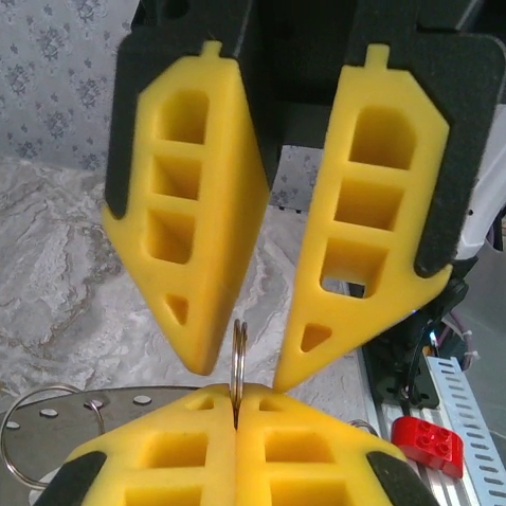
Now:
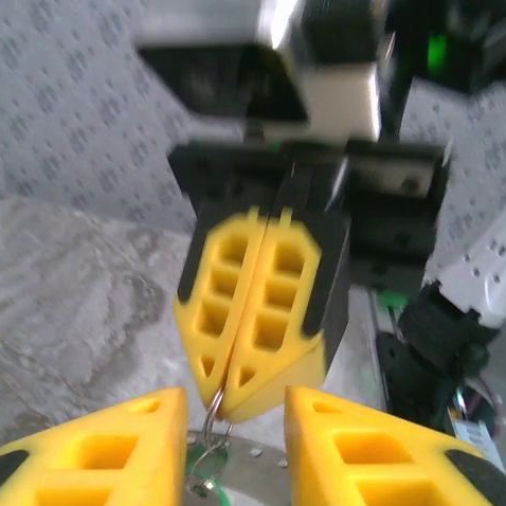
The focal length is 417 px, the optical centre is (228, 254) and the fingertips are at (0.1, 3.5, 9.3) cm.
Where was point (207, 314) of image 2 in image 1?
[166, 231]
